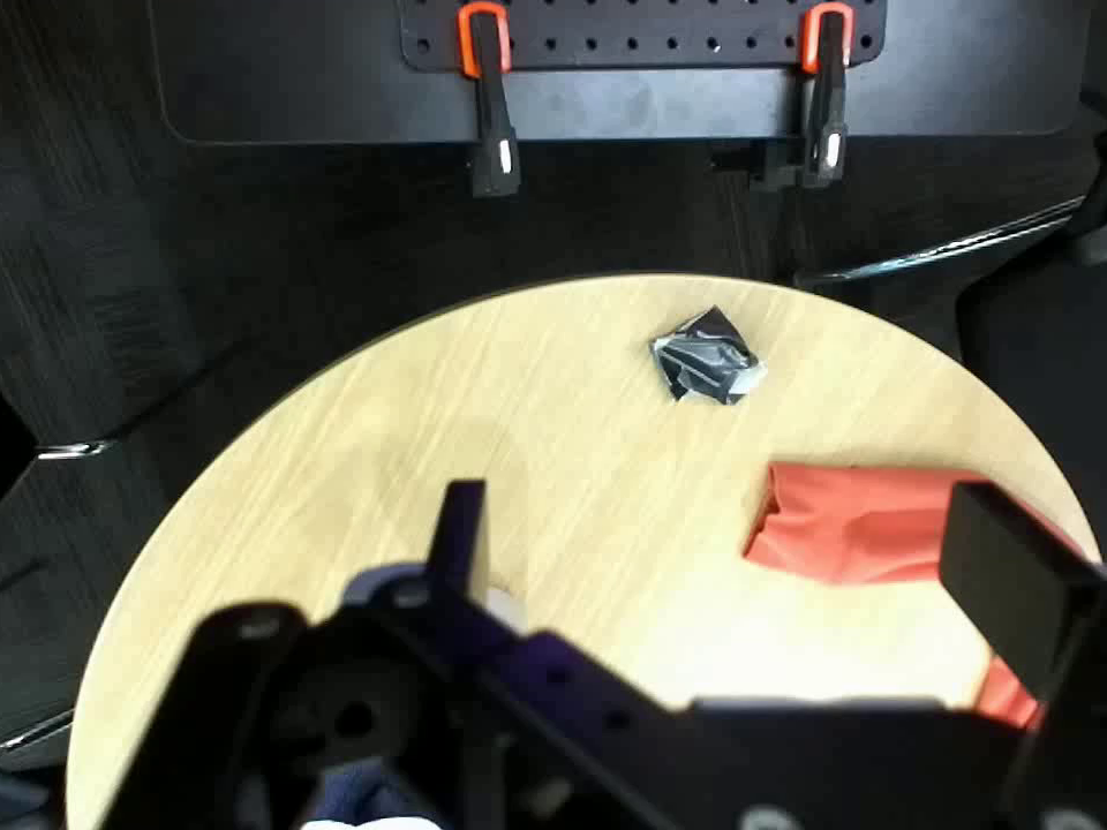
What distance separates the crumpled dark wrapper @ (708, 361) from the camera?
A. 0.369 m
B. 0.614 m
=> B
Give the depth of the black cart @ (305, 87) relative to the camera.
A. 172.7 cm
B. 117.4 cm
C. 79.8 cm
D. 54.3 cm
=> D
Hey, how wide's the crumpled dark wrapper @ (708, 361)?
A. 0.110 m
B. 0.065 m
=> B
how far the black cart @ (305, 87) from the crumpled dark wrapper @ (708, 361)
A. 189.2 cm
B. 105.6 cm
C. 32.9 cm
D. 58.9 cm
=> C
